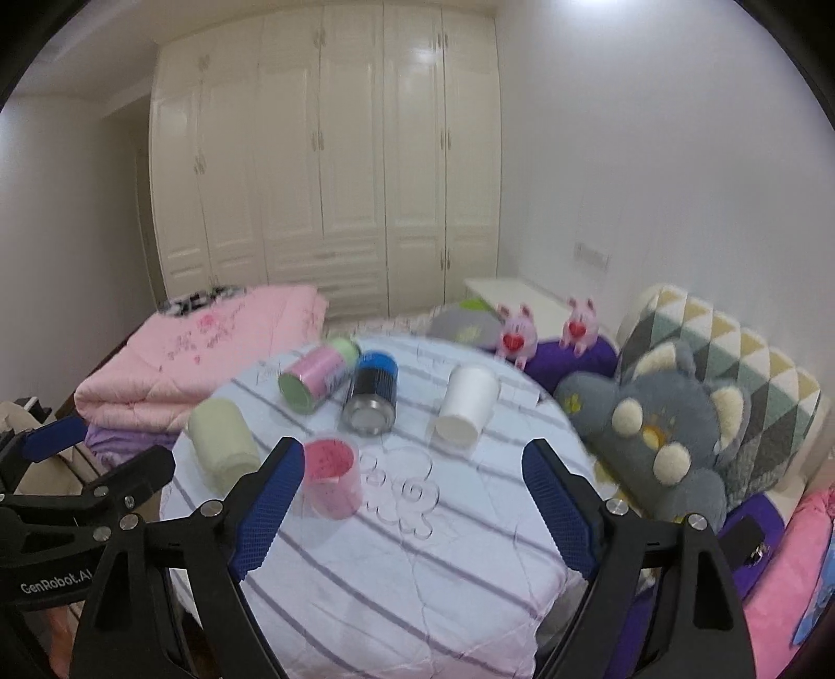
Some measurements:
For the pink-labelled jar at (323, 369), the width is 2.6 inches.
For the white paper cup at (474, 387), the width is 2.4 inches.
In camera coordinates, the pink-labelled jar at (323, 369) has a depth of 17.4 inches.
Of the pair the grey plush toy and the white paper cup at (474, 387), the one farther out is the grey plush toy.
